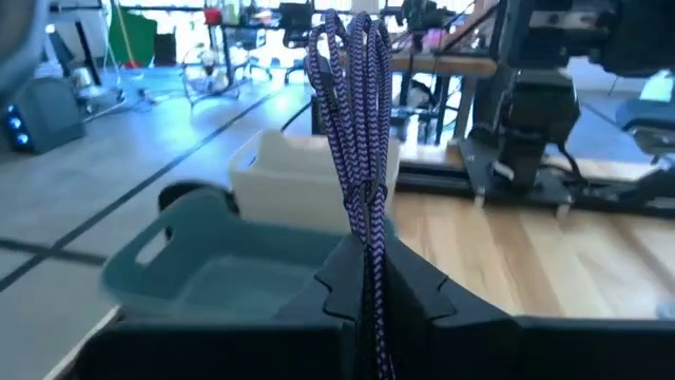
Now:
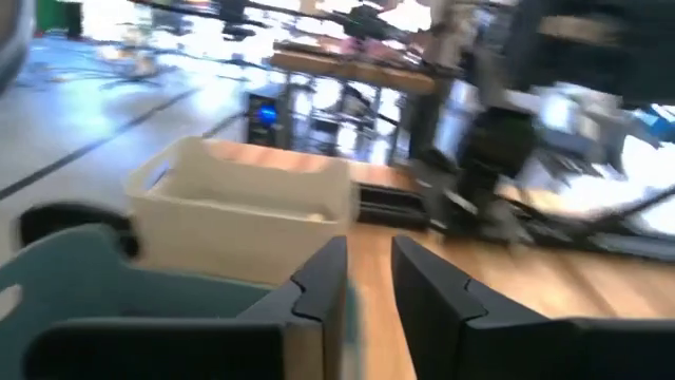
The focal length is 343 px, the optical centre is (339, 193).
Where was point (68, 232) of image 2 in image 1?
[195, 196]
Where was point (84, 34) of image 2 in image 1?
[177, 59]
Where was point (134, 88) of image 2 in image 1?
[215, 102]
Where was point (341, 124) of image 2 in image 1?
[407, 117]
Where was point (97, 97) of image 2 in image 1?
[187, 113]
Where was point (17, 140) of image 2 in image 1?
[130, 155]
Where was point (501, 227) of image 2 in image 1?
[543, 191]
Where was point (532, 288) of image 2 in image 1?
[574, 244]
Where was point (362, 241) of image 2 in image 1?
[410, 206]
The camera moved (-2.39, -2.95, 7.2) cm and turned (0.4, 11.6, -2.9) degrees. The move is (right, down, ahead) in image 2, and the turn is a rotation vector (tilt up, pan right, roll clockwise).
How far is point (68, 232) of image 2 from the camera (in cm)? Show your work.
In image 1: (195, 196)
Lens distortion: small
Corrected for the turn = (195, 196) rotated by (-0.4, -11.6, 2.9) degrees = (104, 189)
Parallax in y = 189 - 232 = -43 px
Pixels from centre = 189 - 193 = -4 px
Depth = (focal length × move down - pixels from centre × move ahead) / parallax = (343 × (-2.95) - (-4) × 7.2) / (-43) = (-1011.85 - (-28.8)) / (-43) = -983.05 / (-43) = 22.9 cm
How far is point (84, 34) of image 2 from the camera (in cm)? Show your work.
In image 1: (177, 59)
Lens distortion: small
Corrected for the turn = (177, 59) rotated by (-0.4, -11.6, 2.9) degrees = (91, 34)
Parallax in x = 91 - 84 = 7 px, too small to triangulate
Estimated depth ≈ 370.4 cm
